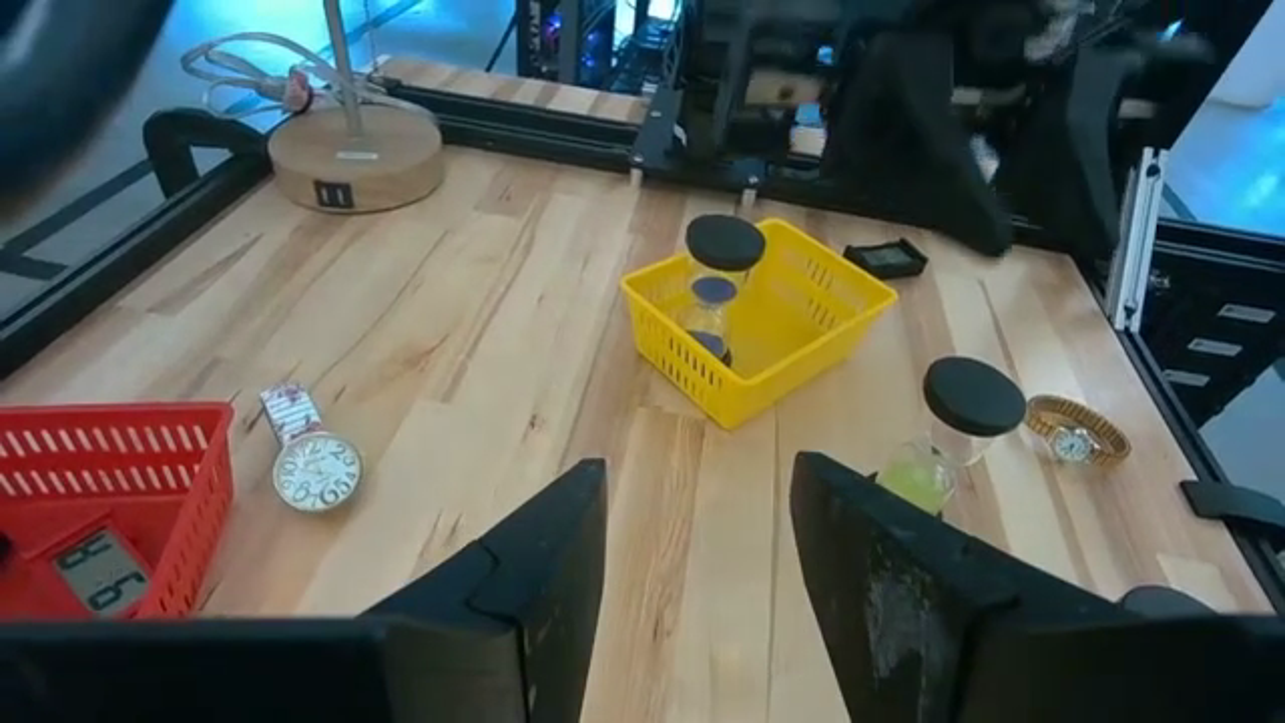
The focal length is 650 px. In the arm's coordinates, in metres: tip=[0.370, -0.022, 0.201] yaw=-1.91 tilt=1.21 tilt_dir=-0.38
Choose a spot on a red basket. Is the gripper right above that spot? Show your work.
Red basket: at (117, 468)
Going straight down, the gripper lands: below the image
Gap right in the image ~ -0.250 m
Gap up in the image ~ 0.134 m
Image right, in the arm's axes = (cos(yaw), sin(yaw)) = (cos(-1.91), sin(-1.91)) = (-0.333, -0.943)
Image up, in the arm's axes = (-sin(yaw), cos(yaw)) = (0.943, -0.333)
Move = gap right * image right + gap up * image up = -0.250 * (-0.333, -0.943) + 0.134 * (0.943, -0.333) = (0.210, 0.191) m
Target = tip + move = (0.370, -0.022) + (0.210, 0.191) = (0.580, 0.169) m
Distance to move = sqrt(0.210**2 + 0.191**2) = 0.284 m
Lined up (within 0.02 m)? 0.284 >= 0.02, so no
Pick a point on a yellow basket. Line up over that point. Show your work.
Yellow basket: at (810, 304)
Going straight down, the gripper lands: below the image
Gap right in the image ~ 0.126 m
Gap up in the image ~ 0.318 m
Image right, in the arm's axes = (cos(yaw), sin(yaw)) = (cos(-1.91), sin(-1.91)) = (-0.333, -0.943)
Image up, in the arm's axes = (-sin(yaw), cos(yaw)) = (0.943, -0.333)
Move = gap right * image right + gap up * image up = 0.126 * (-0.333, -0.943) + 0.318 * (0.943, -0.333) = (0.258, -0.225) m
Target = tip + move = (0.370, -0.022) + (0.258, -0.225) = (0.628, -0.247) m
Distance to move = sqrt(0.258**2 + (-0.225)**2) = 0.342 m
Lined up before the move (within 0.02 m)? 0.342 >= 0.02, so no
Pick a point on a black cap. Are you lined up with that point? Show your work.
Black cap: at (974, 398)
Going straight down, the gripper lands: below the image
Gap right in the image ~ 0.153 m
Gap up in the image ~ 0.147 m
Image right, in the arm's axes = (cos(yaw), sin(yaw)) = (cos(-1.91), sin(-1.91)) = (-0.333, -0.943)
Image up, in the arm's axes = (-sin(yaw), cos(yaw)) = (0.943, -0.333)
Move = gap right * image right + gap up * image up = 0.153 * (-0.333, -0.943) + 0.147 * (0.943, -0.333) = (0.088, -0.193) m
Target = tip + move = (0.370, -0.022) + (0.088, -0.193) = (0.458, -0.215) m
Distance to move = sqrt(0.088**2 + (-0.193)**2) = 0.212 m
Lined up (within 0.02 m)? 0.212 >= 0.02, so no
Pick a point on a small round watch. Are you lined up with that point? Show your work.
Small round watch: at (1087, 440)
Going straight down, the gripper lands: below the image
Gap right in the image ~ 0.288 m
Gap up in the image ~ 0.209 m
Image right, in the arm's axes = (cos(yaw), sin(yaw)) = (cos(-1.91), sin(-1.91)) = (-0.333, -0.943)
Image up, in the arm's axes = (-sin(yaw), cos(yaw)) = (0.943, -0.333)
Move = gap right * image right + gap up * image up = 0.288 * (-0.333, -0.943) + 0.209 * (0.943, -0.333) = (0.101, -0.341) m
Target = tip + move = (0.370, -0.022) + (0.101, -0.341) = (0.471, -0.363) m
Distance to move = sqrt(0.101**2 + (-0.341)**2) = 0.356 m
Lined up (within 0.02 m)? 0.356 >= 0.02, so no
